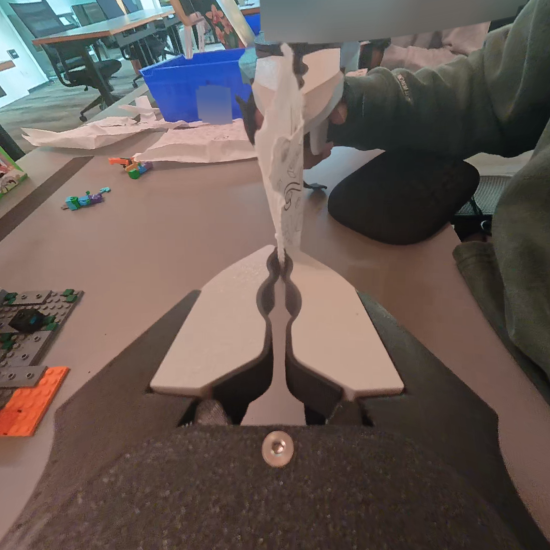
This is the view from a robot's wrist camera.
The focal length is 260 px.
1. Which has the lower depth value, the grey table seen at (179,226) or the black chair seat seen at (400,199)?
the black chair seat
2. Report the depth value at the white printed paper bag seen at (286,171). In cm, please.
approximately 10.2 cm
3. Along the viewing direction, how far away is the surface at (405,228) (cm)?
approximately 25.6 cm
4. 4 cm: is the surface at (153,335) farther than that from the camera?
yes
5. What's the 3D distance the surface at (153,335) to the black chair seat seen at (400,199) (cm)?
approximately 28.5 cm
